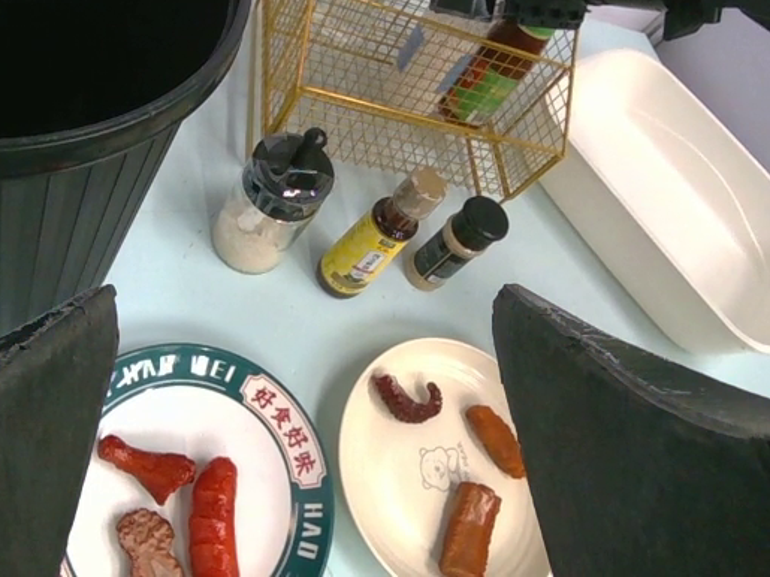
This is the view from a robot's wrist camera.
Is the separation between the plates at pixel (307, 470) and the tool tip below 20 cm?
No.
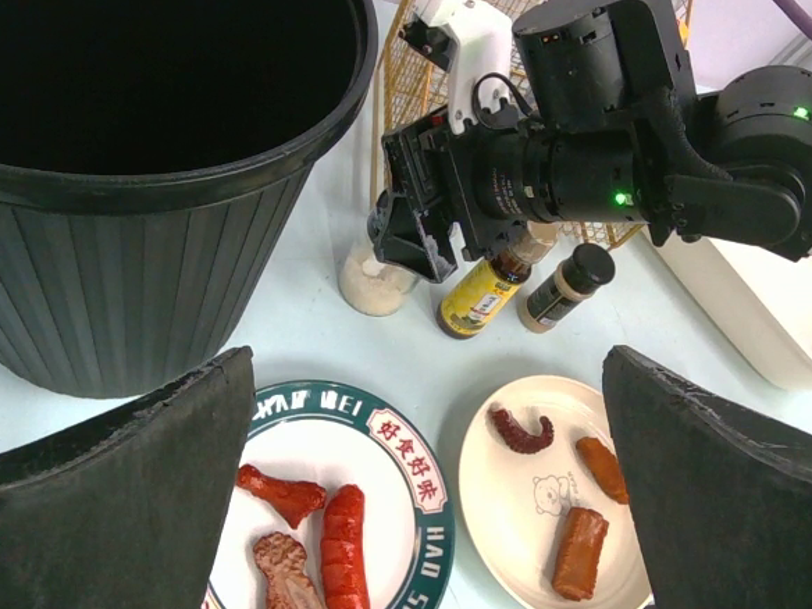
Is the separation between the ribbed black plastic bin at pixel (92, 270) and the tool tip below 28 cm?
Yes.
